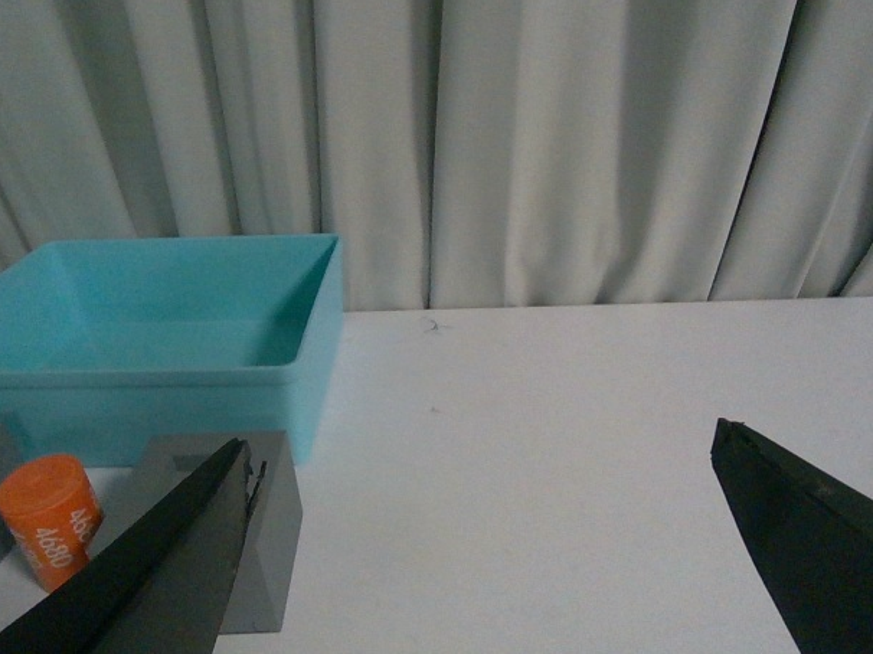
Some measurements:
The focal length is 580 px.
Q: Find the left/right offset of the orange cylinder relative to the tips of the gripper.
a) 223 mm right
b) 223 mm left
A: b) 223 mm left
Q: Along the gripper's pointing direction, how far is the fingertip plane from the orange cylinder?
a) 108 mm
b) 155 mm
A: b) 155 mm
